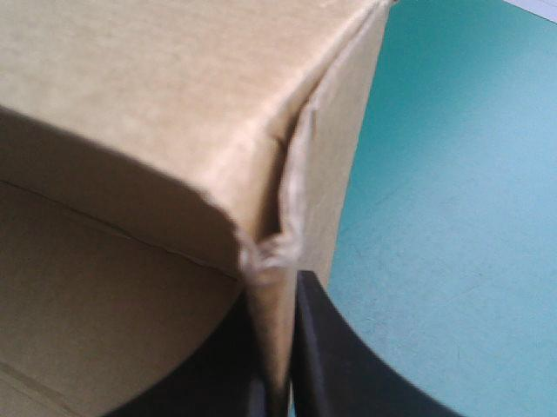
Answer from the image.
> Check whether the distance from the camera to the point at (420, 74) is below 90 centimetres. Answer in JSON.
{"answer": true}
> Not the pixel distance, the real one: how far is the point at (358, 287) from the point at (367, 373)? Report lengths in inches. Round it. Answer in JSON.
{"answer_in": 8}
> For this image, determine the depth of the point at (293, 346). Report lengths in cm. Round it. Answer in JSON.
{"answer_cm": 10}
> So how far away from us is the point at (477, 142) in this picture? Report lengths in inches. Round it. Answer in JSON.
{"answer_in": 14}
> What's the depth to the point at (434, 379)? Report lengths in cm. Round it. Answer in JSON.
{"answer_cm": 24}
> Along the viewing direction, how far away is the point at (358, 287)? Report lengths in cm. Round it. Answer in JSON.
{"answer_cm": 27}
